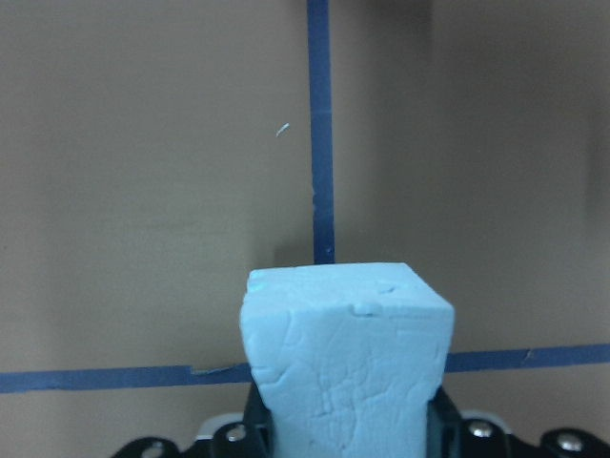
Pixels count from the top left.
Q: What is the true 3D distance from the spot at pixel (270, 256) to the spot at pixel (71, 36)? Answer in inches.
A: approximately 5.1 in
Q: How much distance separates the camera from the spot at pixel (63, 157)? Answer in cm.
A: approximately 19.9 cm
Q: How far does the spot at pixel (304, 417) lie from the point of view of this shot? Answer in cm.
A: approximately 12.7 cm
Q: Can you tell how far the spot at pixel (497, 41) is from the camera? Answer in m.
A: approximately 0.204 m
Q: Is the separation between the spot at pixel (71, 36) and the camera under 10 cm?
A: no
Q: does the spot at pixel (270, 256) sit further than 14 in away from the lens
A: no
